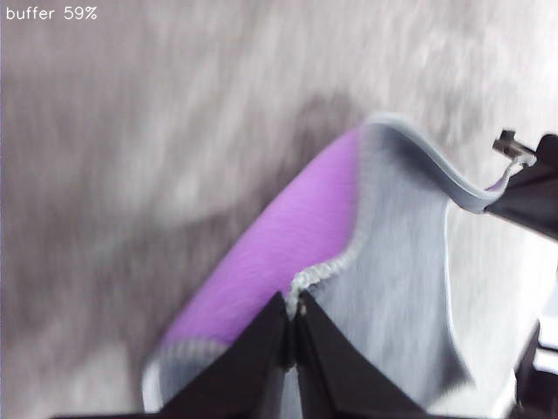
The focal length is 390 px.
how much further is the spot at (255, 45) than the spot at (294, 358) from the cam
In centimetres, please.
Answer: by 3.1 cm
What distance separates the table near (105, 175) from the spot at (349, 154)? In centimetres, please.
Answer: Somewhere around 11.1 cm.
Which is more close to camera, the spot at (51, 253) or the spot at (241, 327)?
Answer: It looks like the spot at (51, 253) is nearer.
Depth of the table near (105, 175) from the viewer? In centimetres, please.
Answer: 10.8 cm, roughly.
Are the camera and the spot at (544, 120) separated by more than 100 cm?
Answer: no
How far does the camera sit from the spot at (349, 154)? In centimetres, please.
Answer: That's 18.6 cm.
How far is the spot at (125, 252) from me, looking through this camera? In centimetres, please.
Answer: About 11.4 cm.
